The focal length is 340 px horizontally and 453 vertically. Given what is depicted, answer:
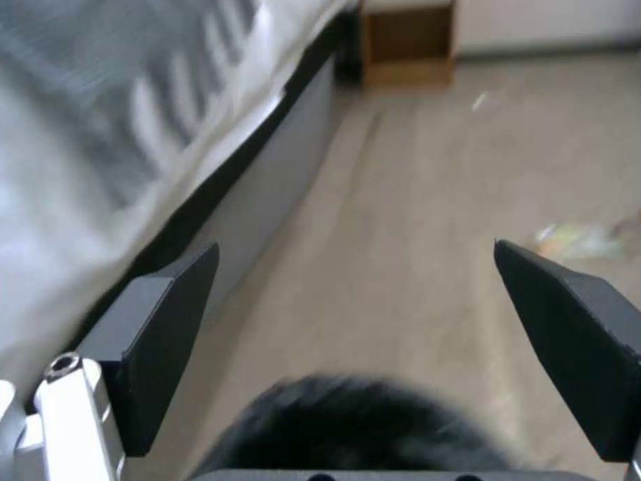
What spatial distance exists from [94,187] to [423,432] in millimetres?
332

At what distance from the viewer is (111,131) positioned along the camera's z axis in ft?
1.13

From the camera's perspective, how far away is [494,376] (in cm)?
55.1

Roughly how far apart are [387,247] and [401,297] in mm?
140

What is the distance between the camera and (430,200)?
3.045 ft

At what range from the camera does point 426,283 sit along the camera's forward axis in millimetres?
718

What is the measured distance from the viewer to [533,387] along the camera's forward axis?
531mm

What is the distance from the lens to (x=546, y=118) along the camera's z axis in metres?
1.20

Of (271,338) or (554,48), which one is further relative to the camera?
(554,48)

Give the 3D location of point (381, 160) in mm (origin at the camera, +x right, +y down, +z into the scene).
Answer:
(203, -199, 1124)

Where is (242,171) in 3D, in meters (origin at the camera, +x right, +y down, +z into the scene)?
(-0.164, -0.110, 0.729)

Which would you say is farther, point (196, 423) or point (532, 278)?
point (196, 423)

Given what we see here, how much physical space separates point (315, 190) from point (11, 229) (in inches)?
31.81

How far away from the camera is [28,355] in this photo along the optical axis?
28.5 cm

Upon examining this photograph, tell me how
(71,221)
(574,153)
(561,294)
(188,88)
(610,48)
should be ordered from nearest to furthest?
(561,294), (71,221), (188,88), (574,153), (610,48)

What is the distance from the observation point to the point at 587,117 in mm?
1156

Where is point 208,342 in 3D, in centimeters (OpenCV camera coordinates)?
(-22.2, 15.3, 68.1)

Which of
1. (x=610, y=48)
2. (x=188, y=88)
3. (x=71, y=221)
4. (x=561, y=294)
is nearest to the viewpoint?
(x=561, y=294)

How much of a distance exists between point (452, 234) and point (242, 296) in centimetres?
50.9

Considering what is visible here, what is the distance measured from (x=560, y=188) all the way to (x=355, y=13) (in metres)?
1.02

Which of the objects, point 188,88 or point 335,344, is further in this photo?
point 335,344

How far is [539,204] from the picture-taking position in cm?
85.7

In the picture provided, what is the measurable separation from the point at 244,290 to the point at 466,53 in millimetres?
1526
